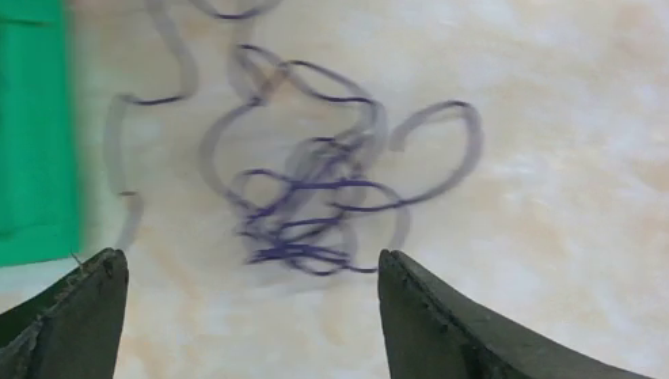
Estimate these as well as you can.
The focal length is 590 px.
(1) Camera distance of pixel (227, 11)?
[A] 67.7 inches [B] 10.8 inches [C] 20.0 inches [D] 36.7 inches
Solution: [B]
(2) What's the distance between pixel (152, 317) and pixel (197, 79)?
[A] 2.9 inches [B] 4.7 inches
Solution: [B]
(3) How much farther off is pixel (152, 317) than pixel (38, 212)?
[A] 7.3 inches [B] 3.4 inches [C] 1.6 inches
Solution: [C]
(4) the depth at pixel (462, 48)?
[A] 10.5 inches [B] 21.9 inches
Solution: [A]
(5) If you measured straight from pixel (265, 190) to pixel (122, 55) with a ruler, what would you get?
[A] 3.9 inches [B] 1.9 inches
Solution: [A]
